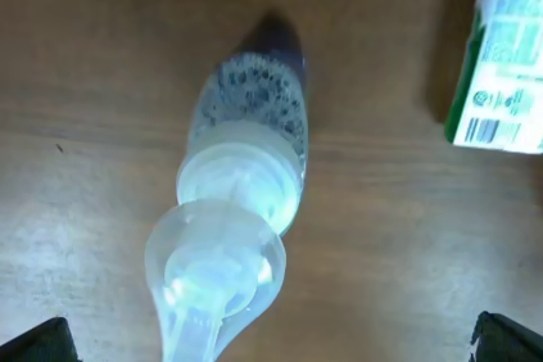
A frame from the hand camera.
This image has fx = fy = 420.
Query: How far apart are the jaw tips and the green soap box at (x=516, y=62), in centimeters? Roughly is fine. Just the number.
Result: 19
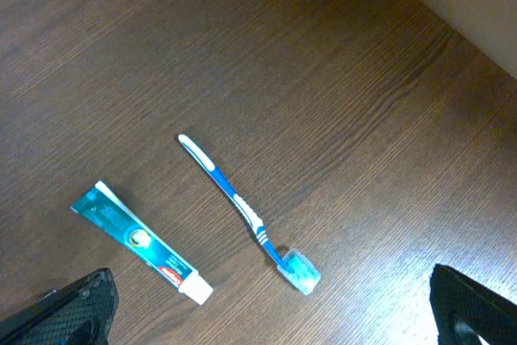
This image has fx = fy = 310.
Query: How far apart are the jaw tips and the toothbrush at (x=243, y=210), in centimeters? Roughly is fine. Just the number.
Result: 19
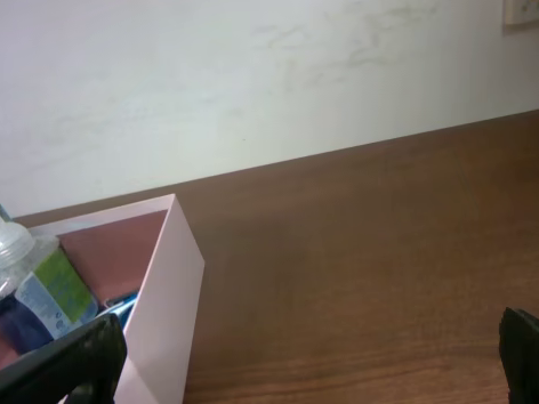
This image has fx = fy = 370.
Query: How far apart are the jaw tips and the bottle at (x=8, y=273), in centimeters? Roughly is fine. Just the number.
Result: 30
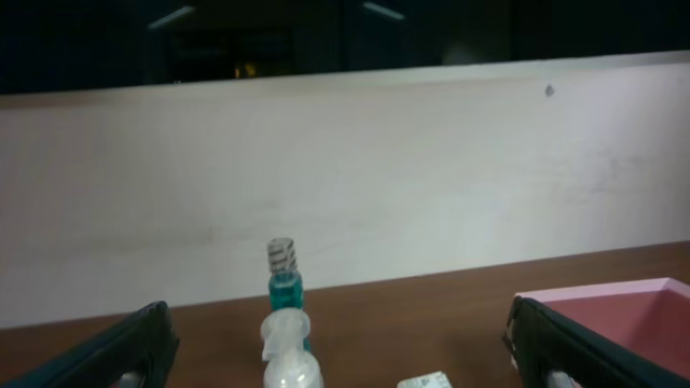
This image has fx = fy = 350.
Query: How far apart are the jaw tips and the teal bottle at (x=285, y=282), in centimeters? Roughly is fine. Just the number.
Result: 30
